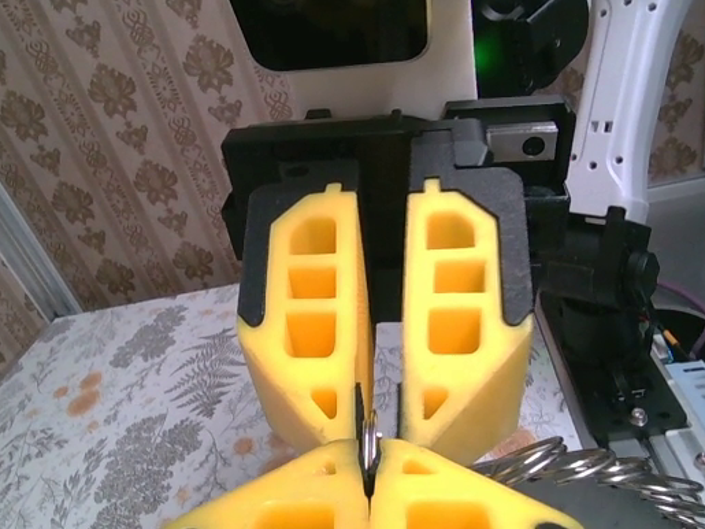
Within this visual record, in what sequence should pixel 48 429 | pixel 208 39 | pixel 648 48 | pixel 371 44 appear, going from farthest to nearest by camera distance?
pixel 208 39 → pixel 48 429 → pixel 648 48 → pixel 371 44

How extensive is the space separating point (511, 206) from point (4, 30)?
2.592ft

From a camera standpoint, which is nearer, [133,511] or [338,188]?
[338,188]

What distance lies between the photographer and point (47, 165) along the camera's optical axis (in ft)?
2.541

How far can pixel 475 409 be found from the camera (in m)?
0.100

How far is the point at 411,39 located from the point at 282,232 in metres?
0.053

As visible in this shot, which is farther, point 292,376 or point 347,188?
point 347,188

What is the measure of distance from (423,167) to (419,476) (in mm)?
75

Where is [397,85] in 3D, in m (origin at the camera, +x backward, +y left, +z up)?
(-0.141, -0.012, 0.047)

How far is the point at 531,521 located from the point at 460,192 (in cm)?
7.5

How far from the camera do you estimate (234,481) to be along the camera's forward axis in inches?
18.67

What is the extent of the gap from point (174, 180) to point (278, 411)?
28.38 inches

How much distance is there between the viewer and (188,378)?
62.3 cm

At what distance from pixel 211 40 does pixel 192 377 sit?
0.413 m

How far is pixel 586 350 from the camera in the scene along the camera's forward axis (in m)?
0.452

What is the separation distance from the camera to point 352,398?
0.329ft

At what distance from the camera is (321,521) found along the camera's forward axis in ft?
0.237

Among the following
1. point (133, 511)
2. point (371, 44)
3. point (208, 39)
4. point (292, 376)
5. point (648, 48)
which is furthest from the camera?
point (208, 39)

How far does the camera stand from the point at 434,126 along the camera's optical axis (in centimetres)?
13.6

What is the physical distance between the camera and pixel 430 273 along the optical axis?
0.112m

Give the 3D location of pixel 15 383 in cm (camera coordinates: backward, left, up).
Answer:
(-71.2, 45.2, -15.9)

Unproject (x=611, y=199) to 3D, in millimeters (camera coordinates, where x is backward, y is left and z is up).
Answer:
(-388, -190, 48)

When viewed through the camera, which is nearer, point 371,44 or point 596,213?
point 371,44
